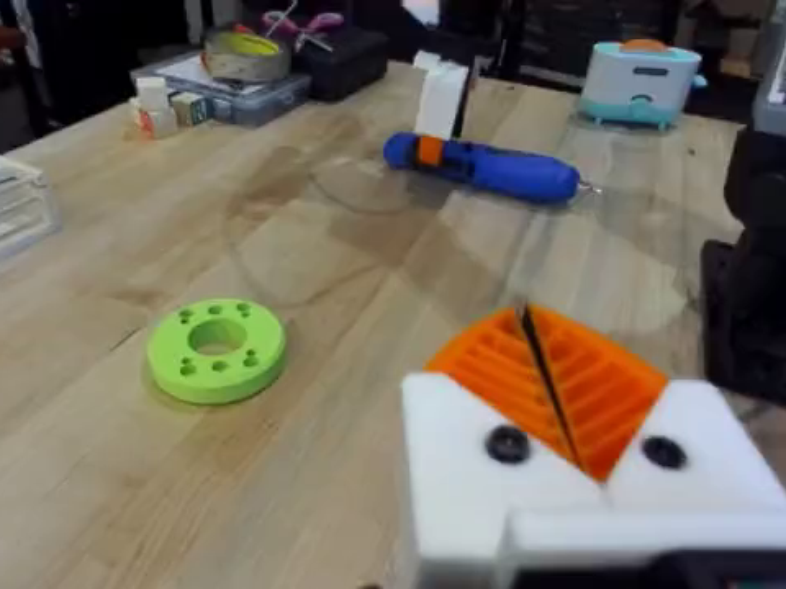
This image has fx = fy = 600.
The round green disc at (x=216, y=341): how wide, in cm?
Something like 8.5 centimeters.
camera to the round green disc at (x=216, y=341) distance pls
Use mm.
Approximately 409 millimeters.
